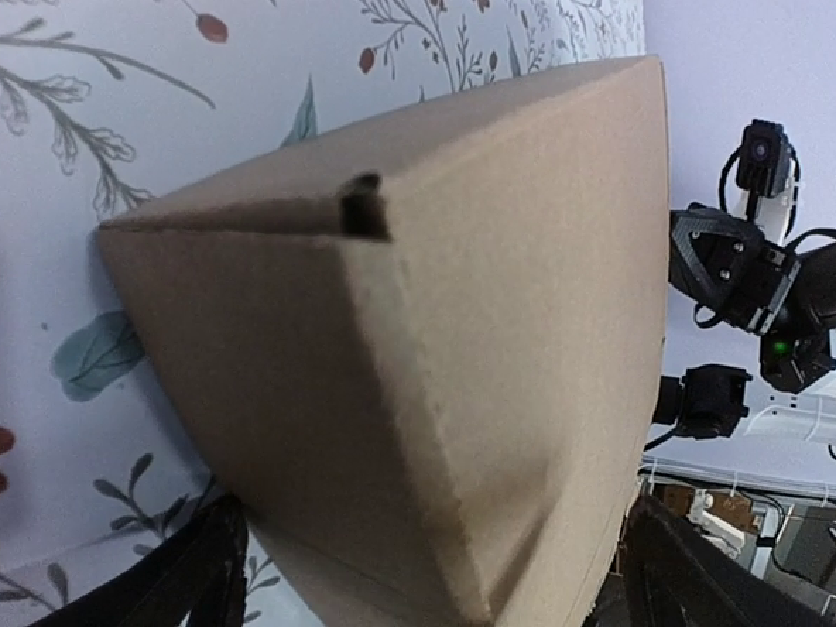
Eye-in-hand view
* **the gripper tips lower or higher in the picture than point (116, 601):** higher
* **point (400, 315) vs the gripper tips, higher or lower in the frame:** higher
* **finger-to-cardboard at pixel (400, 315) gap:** 69 millimeters
